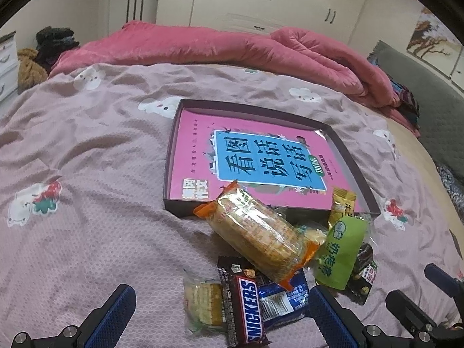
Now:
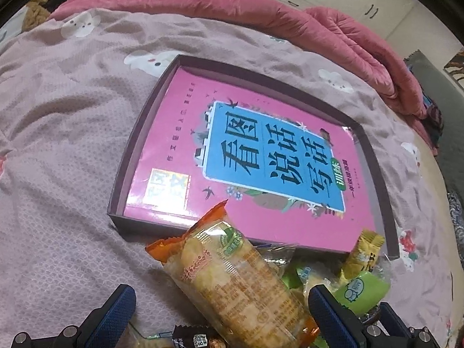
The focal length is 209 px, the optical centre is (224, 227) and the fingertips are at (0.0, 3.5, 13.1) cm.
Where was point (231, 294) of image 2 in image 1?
[250, 223]
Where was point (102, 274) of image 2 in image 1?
[160, 240]
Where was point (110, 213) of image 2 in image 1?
[166, 198]
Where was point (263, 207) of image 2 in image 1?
[262, 193]
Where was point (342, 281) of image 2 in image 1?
[330, 228]
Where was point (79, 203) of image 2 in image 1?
[136, 200]
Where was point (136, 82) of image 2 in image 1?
[156, 122]
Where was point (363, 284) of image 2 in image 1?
[344, 224]
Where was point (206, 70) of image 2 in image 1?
[203, 109]
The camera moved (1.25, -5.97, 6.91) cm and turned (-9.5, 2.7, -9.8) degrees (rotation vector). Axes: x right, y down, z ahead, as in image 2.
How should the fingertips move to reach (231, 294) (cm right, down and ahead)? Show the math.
Match in image 1: (250, 223)
Lens distortion: small
Without the rotation = (250, 223) rotated by (9.5, -2.7, 9.8) degrees = (244, 192)
Disparity in y = 192 - 294 = -102 px
Pixels from centre = 192 - 227 = -35 px
Depth = (focal length * move down - pixels from centre * move ahead) / disparity = (209 * (-5.97) - (-35) * 6.91) / (-102) = (-1247.73 - (-241.85)) / (-102) = -1005.88 / (-102) = 9.9 cm
Right of the camera = (x - centre x) * depth / focal length = (231 - 224) * 9.9 / 209 = 0.3 cm
Down from the camera = (y - centre y) * depth / focal length = (294 - 227) * 9.9 / 209 = 3.2 cm
Offset = (right, down, depth) - fingertips = (0.3, 3.2, 9.9) - (0.0, 3.5, 13.1) = (0.3, -0.3, -3.2) cm
Between the fingers? maybe
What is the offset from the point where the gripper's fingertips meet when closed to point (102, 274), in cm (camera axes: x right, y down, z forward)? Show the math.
Match in image 1: (160, 240)
Lens distortion: too large to triangulate
Depth by eye ~ 11.8 cm
Right of the camera ~ -8.1 cm
Down from the camera ~ 3.1 cm
Offset = (right, down, depth) - fingertips = (-8.1, 3.1, 11.8) - (0.0, 3.5, 13.1) = (-8.1, -0.4, -1.3) cm
Between the fingers? no
